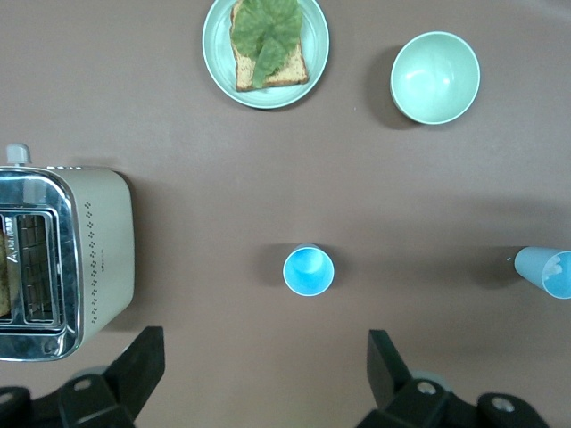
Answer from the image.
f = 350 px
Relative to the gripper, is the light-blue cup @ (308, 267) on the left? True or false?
False.
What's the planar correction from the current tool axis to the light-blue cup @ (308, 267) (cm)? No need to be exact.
Right: 4cm, down: 6cm.
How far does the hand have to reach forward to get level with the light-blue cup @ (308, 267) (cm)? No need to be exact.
About 43cm.
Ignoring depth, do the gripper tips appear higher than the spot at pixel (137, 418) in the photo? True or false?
True.
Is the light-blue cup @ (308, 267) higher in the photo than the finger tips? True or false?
True.
